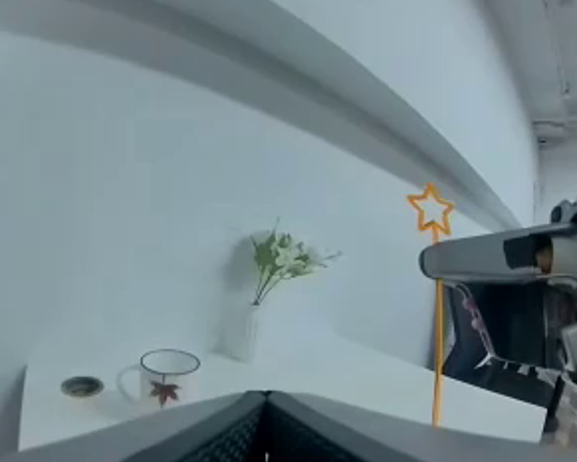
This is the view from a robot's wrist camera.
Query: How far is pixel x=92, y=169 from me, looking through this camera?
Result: approx. 453 millimeters
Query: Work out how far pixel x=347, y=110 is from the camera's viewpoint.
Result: approx. 907 millimeters
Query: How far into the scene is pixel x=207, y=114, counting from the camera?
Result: approx. 596 millimeters
